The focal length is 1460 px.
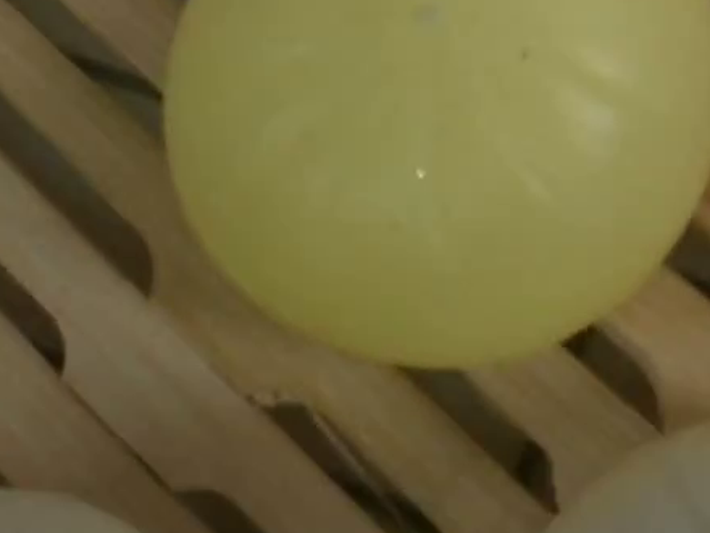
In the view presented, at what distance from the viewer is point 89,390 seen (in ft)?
0.529

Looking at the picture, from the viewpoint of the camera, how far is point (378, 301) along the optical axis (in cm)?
13.8

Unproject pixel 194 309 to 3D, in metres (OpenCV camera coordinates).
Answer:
(-0.018, 0.005, 0.162)

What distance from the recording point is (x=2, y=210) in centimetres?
16.9

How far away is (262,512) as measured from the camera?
15.5cm

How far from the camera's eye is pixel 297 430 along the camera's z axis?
157mm

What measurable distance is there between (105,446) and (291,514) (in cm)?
2.2

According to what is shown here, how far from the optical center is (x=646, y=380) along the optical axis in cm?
15.4

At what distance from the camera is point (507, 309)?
138 mm

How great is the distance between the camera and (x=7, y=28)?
17.4 centimetres

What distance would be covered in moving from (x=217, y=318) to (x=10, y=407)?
25 millimetres

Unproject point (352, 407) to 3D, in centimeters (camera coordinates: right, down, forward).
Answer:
(0.0, 1.5, 15.6)

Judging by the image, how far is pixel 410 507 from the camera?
6.08 inches

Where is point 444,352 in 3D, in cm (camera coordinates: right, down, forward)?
(0.9, 0.8, 14.3)
